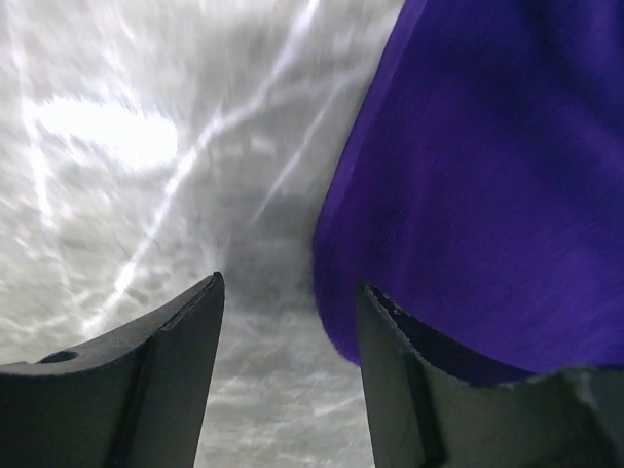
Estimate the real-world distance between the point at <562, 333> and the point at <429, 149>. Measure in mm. Just about 121mm.
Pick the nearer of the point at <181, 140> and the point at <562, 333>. The point at <181, 140> is in front.
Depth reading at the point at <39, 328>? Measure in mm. It's about 161mm away.
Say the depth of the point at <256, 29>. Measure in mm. Around 121mm.
